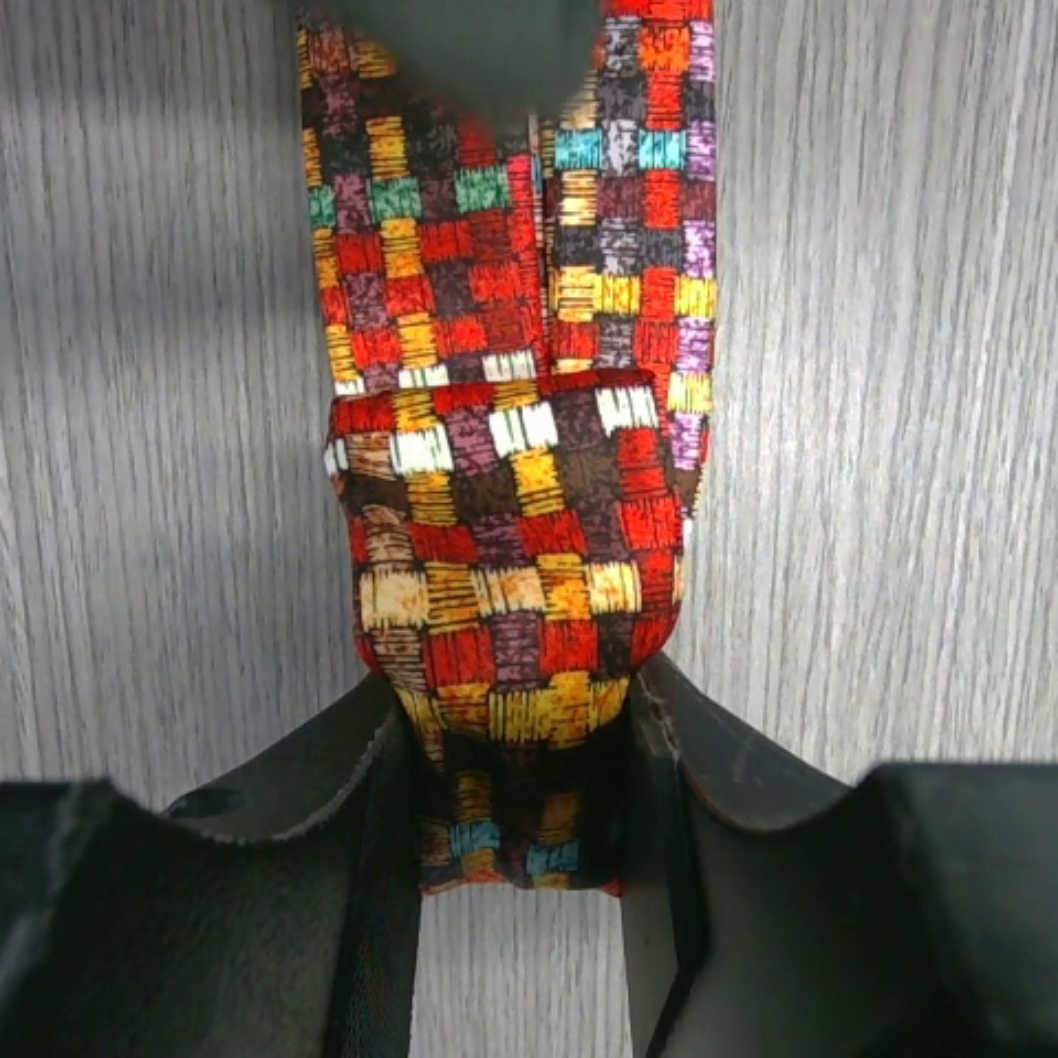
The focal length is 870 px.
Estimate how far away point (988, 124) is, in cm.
14.1
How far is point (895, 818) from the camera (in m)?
0.035
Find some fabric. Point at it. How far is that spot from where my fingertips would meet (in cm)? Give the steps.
Where the fingertips would meet: at (531, 640), depth ≈ 14.9 cm
Fabric: at (516, 281), depth ≈ 13.4 cm
Forward = object depth - fingertip depth = 13.4 - 14.9 = -1.5 cm
Right of the fingertips ≈ -0.2 cm
Down from the fingertips ≈ -5.7 cm
Total distance = sqrt(forward^2 + right^2 + down^2) = sqrt((-1.5)^2 + (-0.2)^2 + (-5.7)^2) = 5.9 cm
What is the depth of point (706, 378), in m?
0.139
